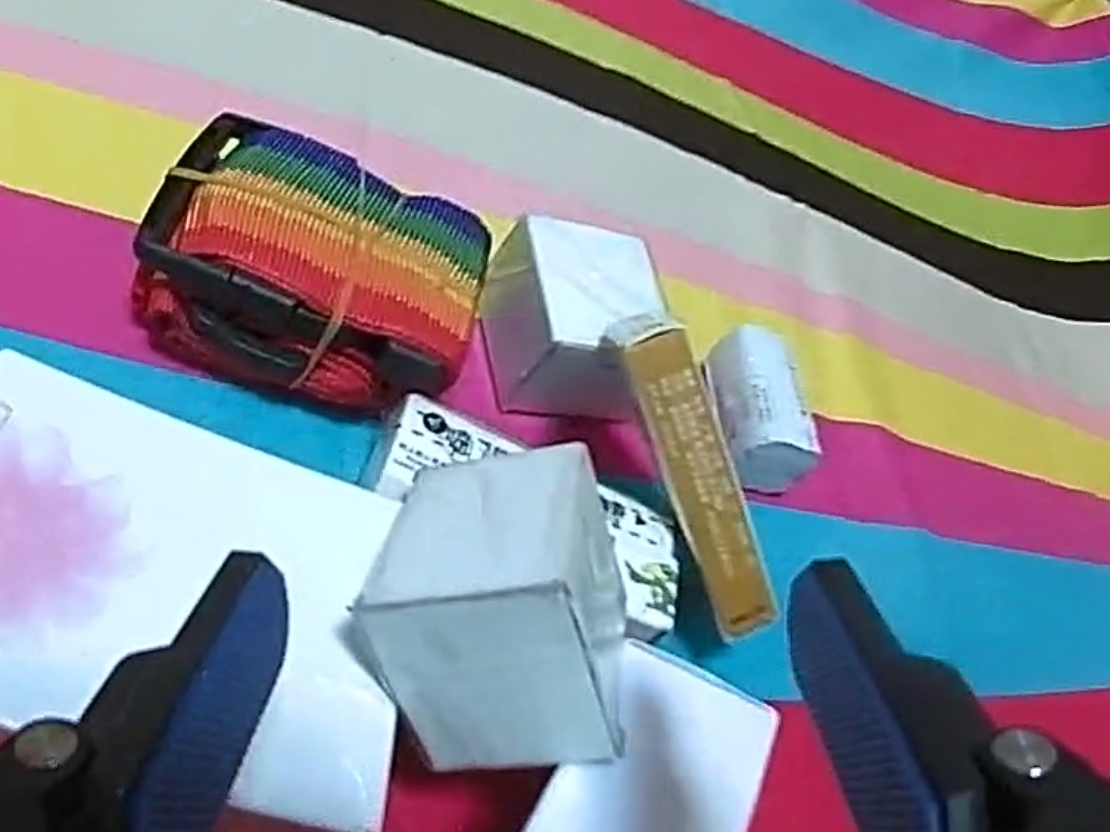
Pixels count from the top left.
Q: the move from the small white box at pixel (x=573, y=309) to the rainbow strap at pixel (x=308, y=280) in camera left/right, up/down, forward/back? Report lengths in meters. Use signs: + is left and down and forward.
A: [0.059, -0.006, -0.038]
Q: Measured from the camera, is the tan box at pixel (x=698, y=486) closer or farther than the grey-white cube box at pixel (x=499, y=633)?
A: farther
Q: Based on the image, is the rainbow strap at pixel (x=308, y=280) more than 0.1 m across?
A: nope
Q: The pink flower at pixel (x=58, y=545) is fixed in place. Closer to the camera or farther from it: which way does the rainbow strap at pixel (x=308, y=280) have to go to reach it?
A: closer
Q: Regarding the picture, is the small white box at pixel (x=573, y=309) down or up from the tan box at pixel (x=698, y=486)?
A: up
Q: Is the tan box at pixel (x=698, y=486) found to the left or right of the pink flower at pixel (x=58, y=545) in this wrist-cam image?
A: right
